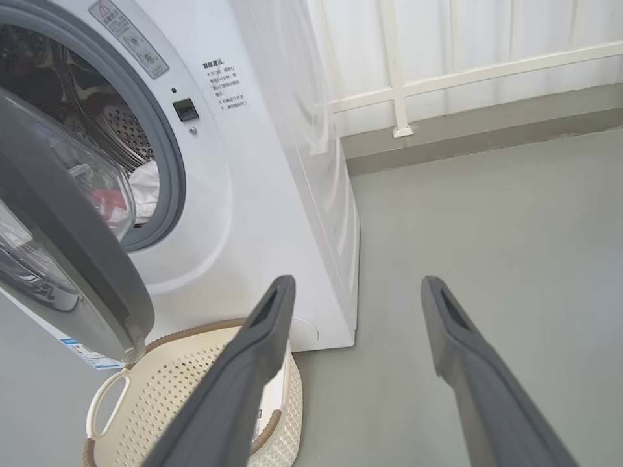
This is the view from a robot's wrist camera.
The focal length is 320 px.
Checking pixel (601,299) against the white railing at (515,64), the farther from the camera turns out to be the white railing at (515,64).
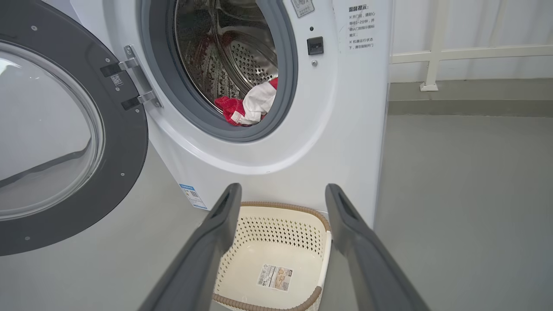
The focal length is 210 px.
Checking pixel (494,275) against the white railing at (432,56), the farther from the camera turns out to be the white railing at (432,56).
